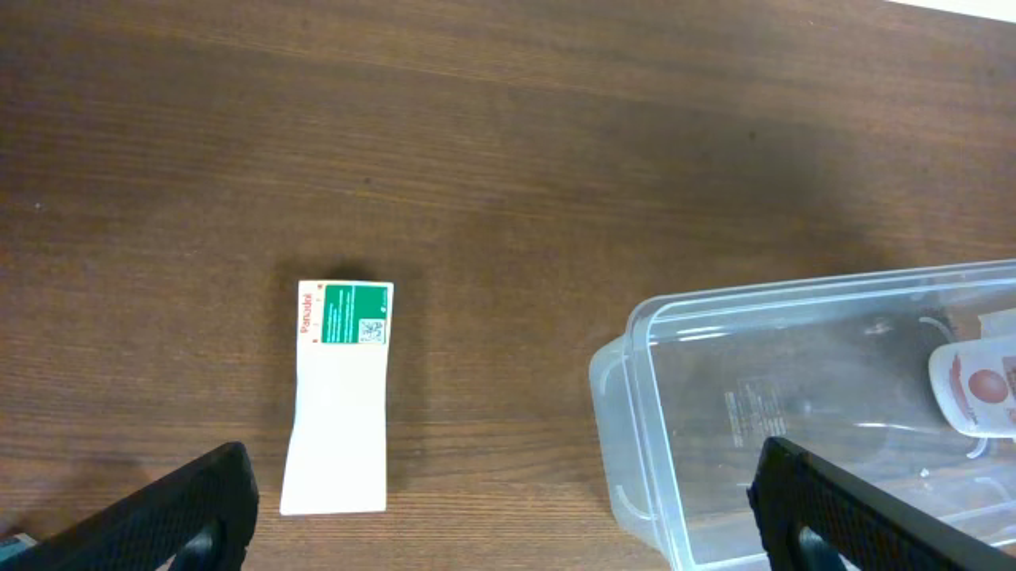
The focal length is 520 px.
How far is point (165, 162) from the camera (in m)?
0.317
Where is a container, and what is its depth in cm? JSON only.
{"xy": [738, 365], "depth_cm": 34.5}
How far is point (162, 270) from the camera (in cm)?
29.8
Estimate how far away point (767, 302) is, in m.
0.253
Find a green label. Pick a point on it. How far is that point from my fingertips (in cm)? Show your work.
Where the fingertips would meet: at (503, 469), depth ~ 9.5 cm
Green label: at (354, 322), depth ~ 27.9 cm
Ahead = object depth - fingertip depth = 27.9 - 9.5 = 18.4 cm
Right of the fingertips ~ -8.3 cm
Down from the fingertips ~ -1.4 cm
Distance = sqrt(ahead**2 + right**2 + down**2) = sqrt(18.4**2 + (-8.3)**2 + (-1.4)**2) = 20.2 cm
